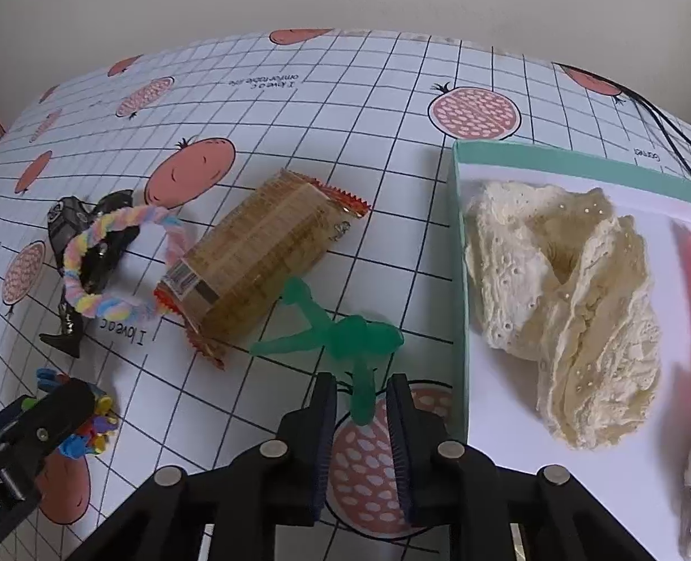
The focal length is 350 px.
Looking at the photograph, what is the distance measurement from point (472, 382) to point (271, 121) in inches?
8.23

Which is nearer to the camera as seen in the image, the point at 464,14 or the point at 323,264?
the point at 323,264

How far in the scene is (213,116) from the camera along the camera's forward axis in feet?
0.791

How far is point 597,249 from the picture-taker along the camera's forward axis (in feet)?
0.336

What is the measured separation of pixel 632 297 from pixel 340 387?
0.382 ft

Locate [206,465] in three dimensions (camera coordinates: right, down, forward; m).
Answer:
(-0.062, 0.081, 0.130)

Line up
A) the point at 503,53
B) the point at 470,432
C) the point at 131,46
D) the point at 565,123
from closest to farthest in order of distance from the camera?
the point at 470,432
the point at 565,123
the point at 503,53
the point at 131,46

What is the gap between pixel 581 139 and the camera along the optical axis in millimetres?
190

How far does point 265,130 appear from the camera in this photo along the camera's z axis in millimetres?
221

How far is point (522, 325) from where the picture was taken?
0.110 m

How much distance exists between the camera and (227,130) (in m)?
0.229

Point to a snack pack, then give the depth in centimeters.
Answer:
(261, 255), 14.5 centimeters

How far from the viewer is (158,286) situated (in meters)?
0.146

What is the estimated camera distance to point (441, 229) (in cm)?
16.9

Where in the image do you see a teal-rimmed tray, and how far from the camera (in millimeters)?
[578, 165], 150 millimeters

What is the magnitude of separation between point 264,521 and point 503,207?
133mm

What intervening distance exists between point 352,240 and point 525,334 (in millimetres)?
94

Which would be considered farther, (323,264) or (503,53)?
(503,53)

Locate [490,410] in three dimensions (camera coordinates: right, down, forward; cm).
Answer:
(5.9, 5.2, 12.6)
